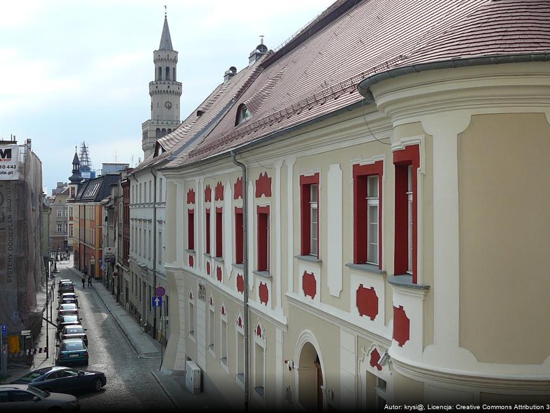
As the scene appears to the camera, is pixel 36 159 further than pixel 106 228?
No

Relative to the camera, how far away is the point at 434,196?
838cm

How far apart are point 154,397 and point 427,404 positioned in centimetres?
1797

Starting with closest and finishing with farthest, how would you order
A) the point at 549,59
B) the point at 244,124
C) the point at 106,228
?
the point at 549,59 < the point at 244,124 < the point at 106,228

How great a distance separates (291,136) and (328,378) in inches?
188

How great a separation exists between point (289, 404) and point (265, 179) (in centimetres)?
517

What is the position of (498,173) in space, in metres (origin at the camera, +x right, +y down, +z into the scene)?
(2.61, -0.38, 8.06)

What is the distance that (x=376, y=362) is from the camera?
10717 mm

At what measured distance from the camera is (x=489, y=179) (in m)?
8.08

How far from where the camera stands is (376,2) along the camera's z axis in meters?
17.7

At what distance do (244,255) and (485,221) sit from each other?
10.6m

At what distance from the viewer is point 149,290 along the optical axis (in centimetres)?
4156

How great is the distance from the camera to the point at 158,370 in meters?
29.5

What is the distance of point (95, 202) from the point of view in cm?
7389

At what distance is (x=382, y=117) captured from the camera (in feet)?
33.4

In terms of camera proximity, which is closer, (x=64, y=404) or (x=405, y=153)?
(x=405, y=153)

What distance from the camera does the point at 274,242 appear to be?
1608 cm

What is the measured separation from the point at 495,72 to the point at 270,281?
941 centimetres

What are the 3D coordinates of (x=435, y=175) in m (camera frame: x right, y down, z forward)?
(1.94, -0.38, 8.37)

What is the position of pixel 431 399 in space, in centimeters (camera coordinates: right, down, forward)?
(187, 231, 828)

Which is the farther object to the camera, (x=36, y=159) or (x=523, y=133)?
(x=36, y=159)

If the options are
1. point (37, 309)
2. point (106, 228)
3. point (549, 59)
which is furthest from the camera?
point (106, 228)

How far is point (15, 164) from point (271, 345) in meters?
18.9
